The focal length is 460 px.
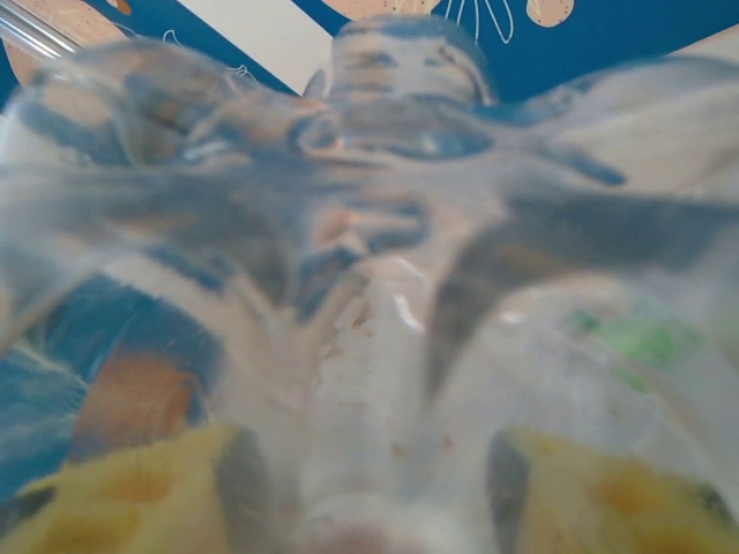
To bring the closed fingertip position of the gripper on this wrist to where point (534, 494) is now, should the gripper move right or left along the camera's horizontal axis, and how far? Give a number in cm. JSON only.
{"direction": "right", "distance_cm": 2.3}

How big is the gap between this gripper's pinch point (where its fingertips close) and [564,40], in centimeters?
39.3

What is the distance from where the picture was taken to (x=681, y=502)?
0.199 feet

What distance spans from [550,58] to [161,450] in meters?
0.431

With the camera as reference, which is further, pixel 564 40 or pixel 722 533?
pixel 564 40

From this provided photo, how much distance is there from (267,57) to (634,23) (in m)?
0.380

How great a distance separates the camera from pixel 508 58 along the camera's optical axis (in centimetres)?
40.7

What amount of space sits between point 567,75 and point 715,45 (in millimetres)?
105

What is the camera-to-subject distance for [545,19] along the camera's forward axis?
1.181 ft

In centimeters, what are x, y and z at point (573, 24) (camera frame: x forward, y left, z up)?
(35.5, -16.3, 20.0)

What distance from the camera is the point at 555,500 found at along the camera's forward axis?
0.208 ft

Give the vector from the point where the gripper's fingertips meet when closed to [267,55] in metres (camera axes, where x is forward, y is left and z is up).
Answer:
(0.436, 0.119, 0.293)

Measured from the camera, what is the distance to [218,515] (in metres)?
0.066

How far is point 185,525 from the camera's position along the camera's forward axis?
5.6 cm

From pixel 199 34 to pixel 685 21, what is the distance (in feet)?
1.620

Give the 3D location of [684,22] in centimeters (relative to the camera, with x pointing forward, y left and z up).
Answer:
(32.4, -22.8, 18.3)

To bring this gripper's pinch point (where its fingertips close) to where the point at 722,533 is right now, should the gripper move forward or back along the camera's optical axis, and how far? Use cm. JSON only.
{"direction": "back", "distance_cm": 4.0}

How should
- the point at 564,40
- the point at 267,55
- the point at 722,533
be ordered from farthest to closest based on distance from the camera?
the point at 267,55 > the point at 564,40 > the point at 722,533

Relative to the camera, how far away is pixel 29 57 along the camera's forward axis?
0.630 m

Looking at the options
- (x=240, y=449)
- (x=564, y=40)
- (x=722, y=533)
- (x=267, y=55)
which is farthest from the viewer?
(x=267, y=55)

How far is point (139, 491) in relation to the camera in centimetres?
6.9

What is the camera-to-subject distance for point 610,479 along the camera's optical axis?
7.0cm

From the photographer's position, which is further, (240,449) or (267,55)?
(267,55)

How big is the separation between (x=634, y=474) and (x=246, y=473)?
63 millimetres

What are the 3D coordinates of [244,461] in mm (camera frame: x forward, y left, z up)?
(78, 21, -32)

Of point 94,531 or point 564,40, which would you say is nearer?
point 94,531

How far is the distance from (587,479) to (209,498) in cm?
5.7
